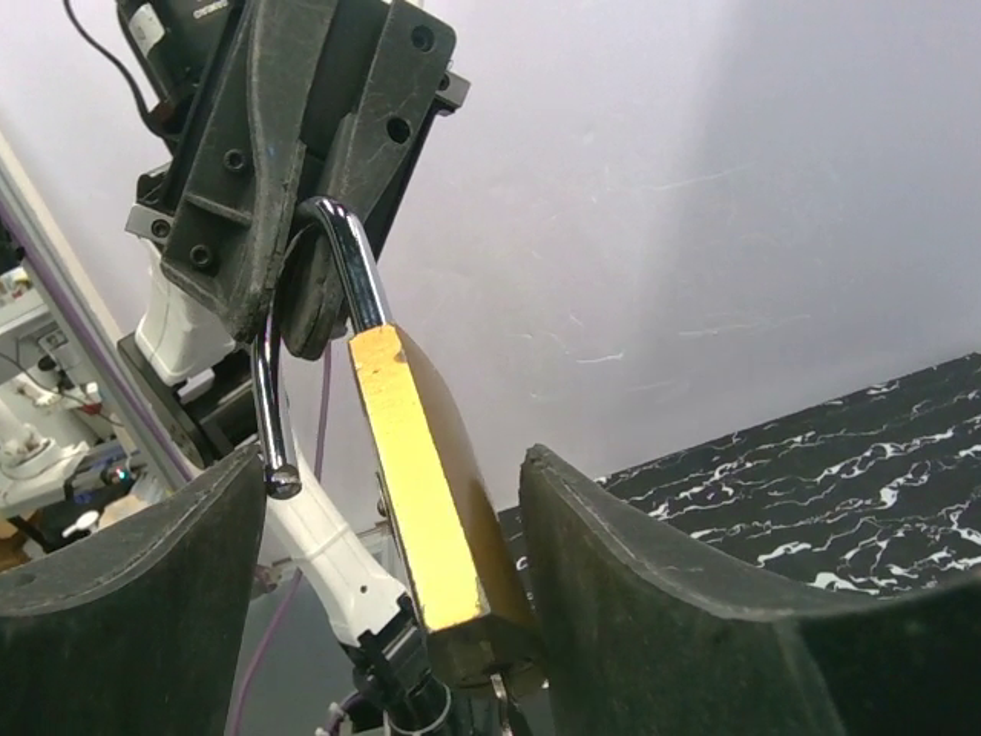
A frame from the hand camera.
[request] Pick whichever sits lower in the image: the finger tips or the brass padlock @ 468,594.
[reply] the brass padlock @ 468,594
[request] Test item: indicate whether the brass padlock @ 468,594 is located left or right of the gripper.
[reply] right
